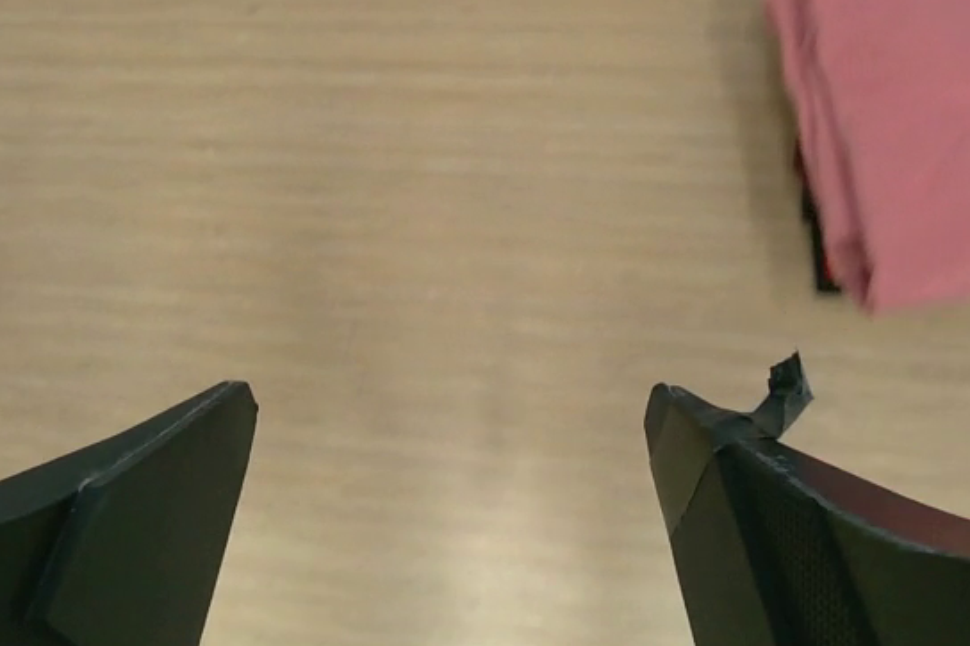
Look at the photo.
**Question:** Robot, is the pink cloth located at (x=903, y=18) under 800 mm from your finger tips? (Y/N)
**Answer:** Y

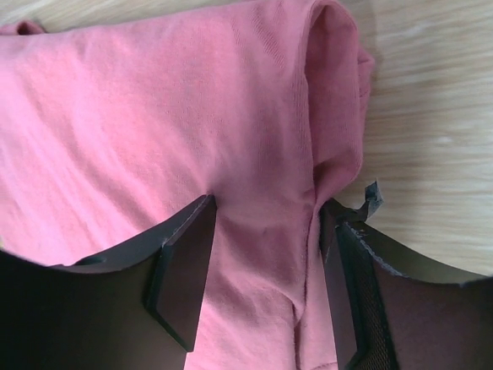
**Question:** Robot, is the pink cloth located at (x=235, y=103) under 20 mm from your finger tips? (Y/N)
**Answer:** N

